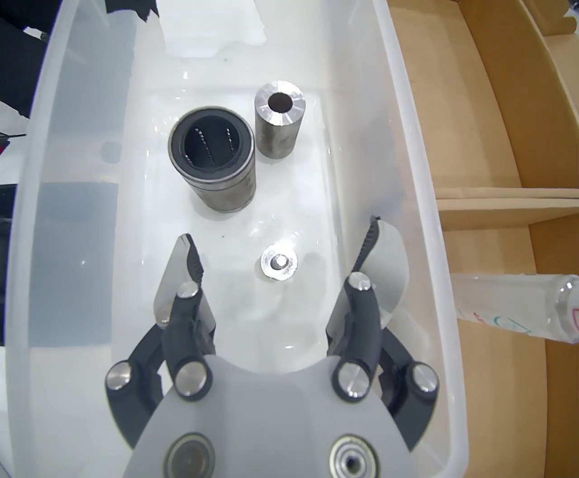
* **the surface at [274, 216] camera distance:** 0.195 meters
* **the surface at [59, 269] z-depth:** 0.103 meters
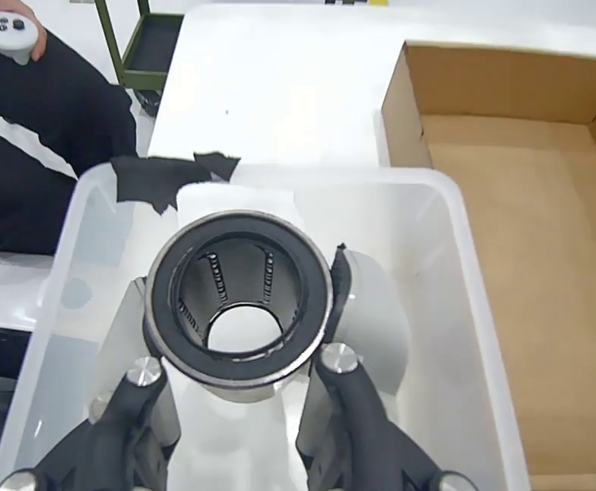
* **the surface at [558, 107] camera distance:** 0.360 meters
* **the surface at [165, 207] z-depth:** 0.200 meters
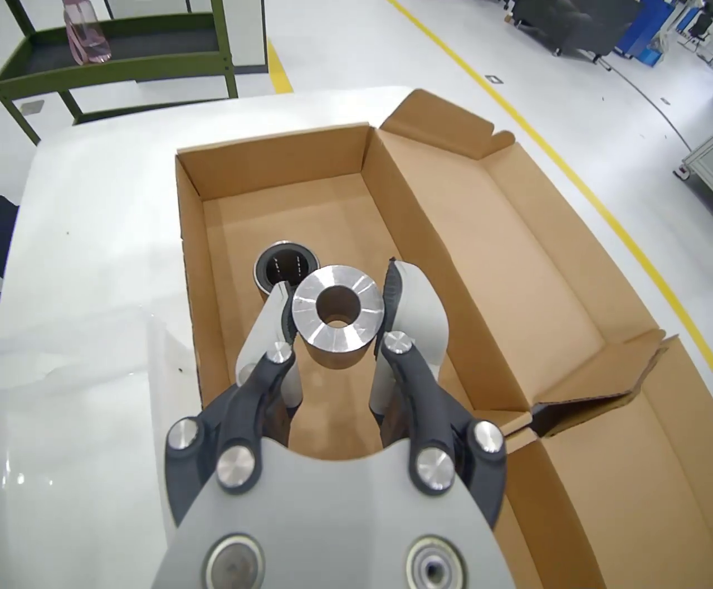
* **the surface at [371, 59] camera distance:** 1.676 meters
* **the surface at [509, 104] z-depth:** 1.604 meters
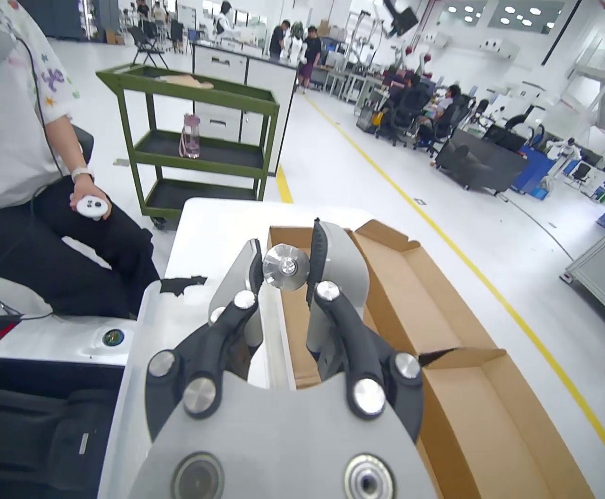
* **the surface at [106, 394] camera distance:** 0.533 meters
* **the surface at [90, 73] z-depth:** 3.193 meters
